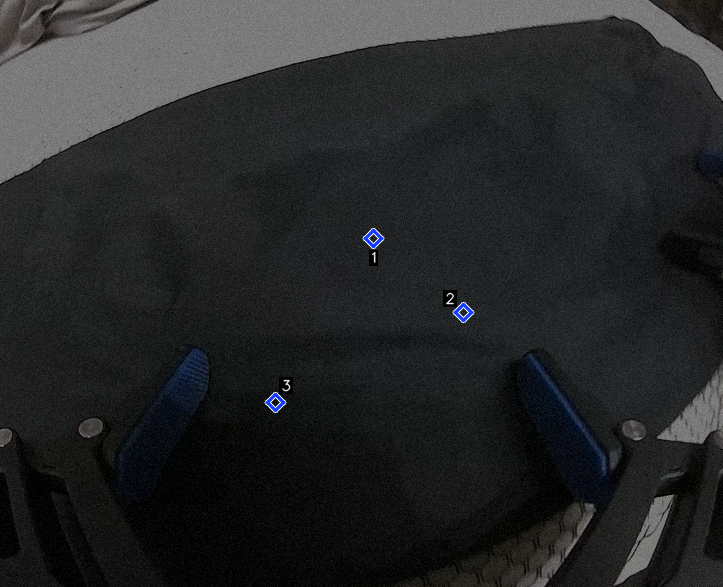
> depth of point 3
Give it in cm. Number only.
11.5
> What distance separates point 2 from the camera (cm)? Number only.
12.8
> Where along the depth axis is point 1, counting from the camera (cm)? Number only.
14.0
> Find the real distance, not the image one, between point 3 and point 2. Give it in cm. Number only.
7.1
